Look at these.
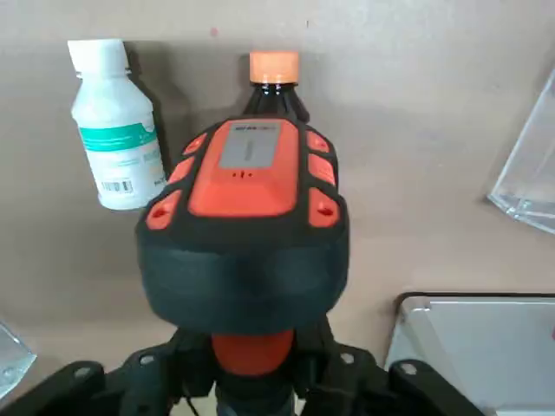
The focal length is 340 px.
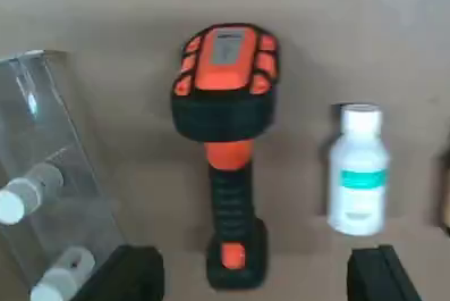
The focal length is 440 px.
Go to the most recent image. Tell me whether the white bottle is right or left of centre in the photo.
Right
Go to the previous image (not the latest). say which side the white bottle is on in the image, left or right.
Left
